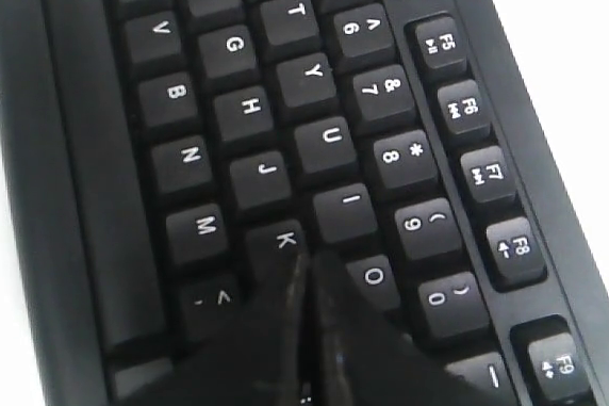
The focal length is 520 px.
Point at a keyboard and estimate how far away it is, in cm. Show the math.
Pixel: (228, 106)
Endpoints: (12, 191), (564, 191)
Apparent span = 564 - 12 = 552 px
Actual span ≈ 15.0 cm
Depth = focal length * actual span / apparent span = 520 * 15.0 / 552 = 14.1 cm
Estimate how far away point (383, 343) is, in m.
0.08
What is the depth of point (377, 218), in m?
0.14
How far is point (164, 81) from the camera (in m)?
0.15
